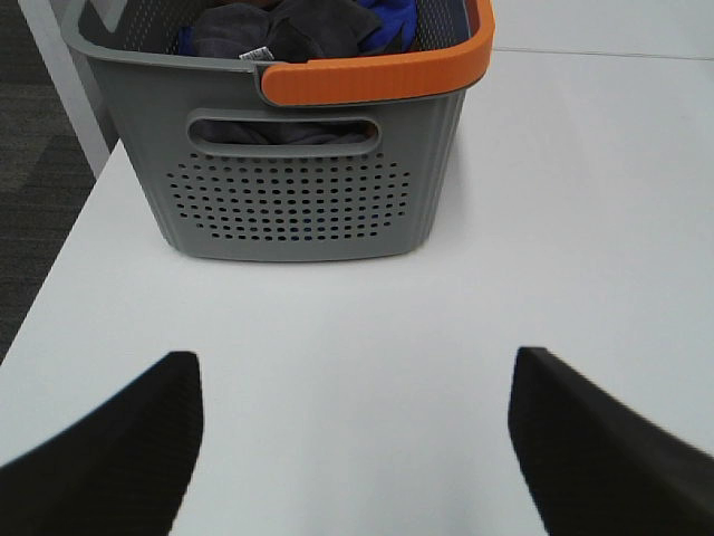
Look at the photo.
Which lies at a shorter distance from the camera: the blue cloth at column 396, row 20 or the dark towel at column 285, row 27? The dark towel.
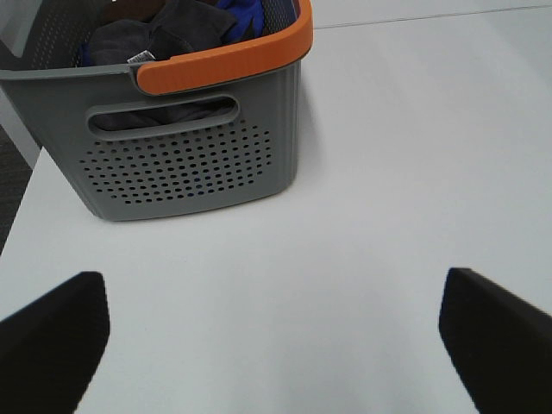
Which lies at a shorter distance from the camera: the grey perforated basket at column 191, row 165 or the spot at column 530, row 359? The spot at column 530, row 359.
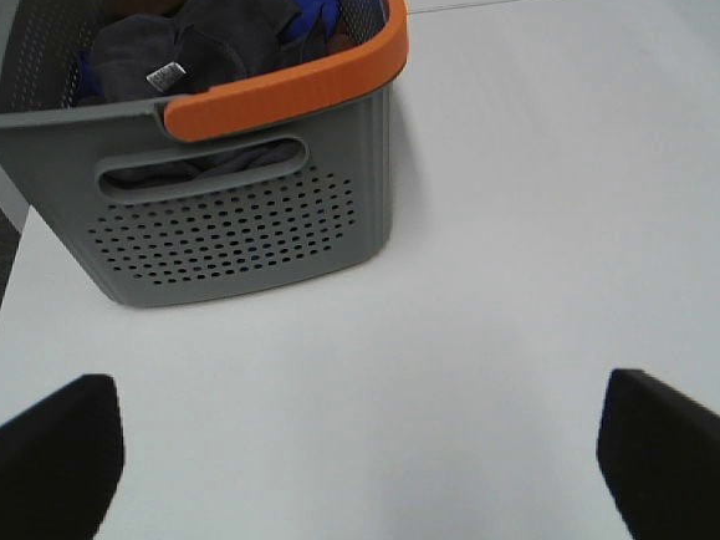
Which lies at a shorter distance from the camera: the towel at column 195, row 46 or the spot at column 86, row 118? The spot at column 86, row 118.
